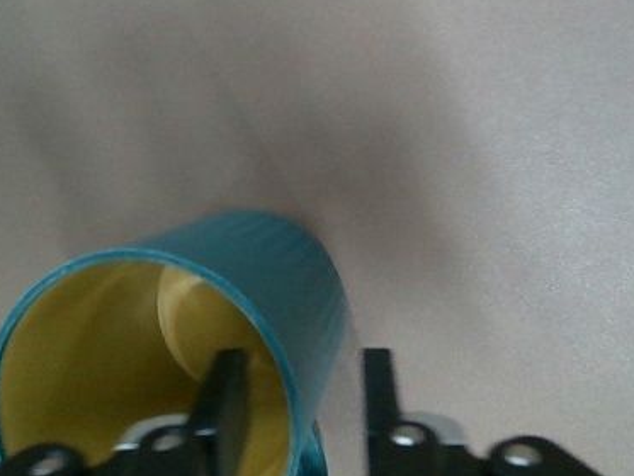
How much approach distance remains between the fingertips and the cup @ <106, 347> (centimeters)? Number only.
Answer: 3.6
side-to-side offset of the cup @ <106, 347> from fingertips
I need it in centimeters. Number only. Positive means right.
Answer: -6.2
